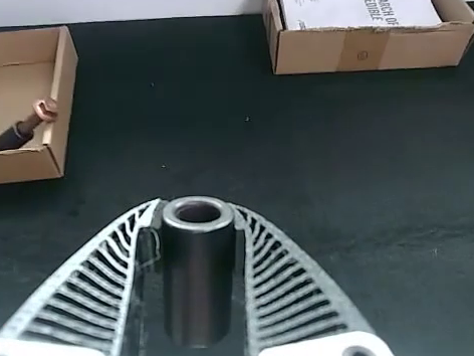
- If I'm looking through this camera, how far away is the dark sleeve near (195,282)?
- ~11.8 centimeters.
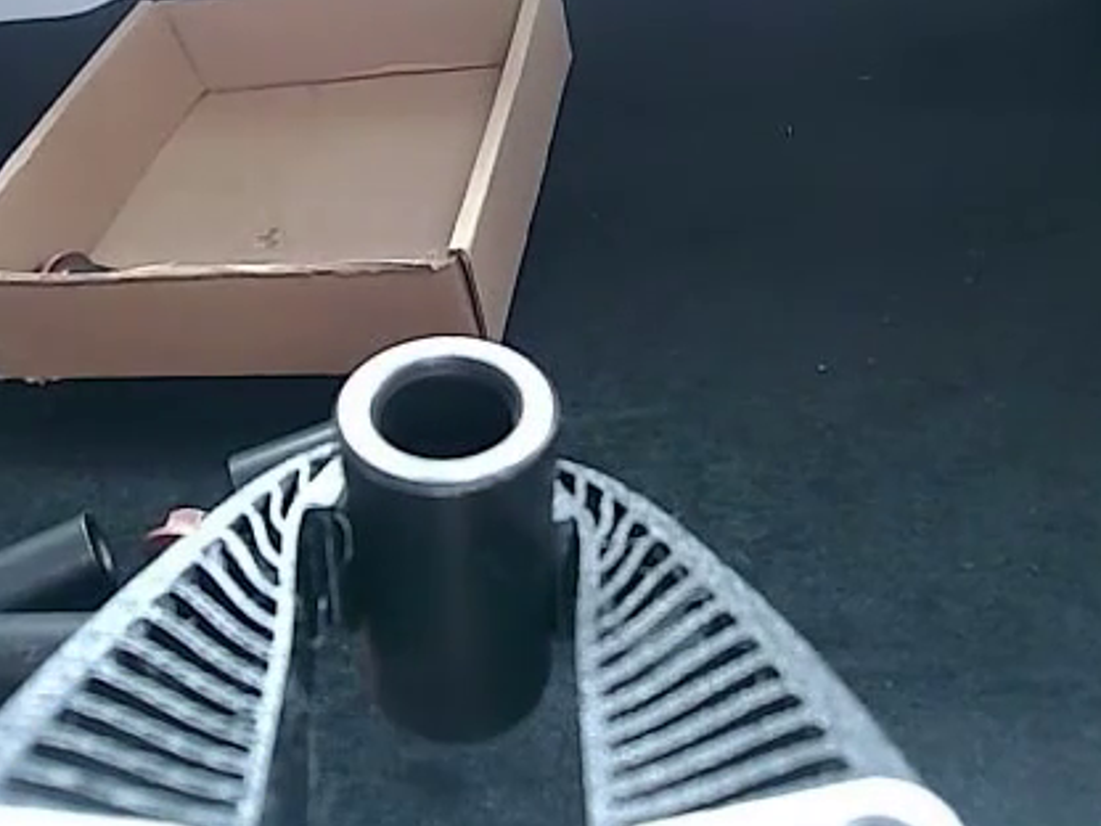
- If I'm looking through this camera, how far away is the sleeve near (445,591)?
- ~10.9 centimeters.
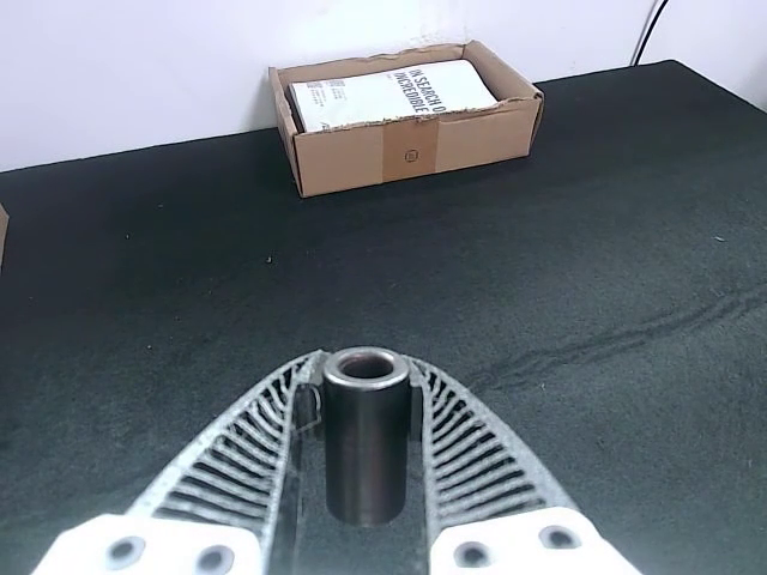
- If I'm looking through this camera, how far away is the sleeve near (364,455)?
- ~11.8 centimeters.
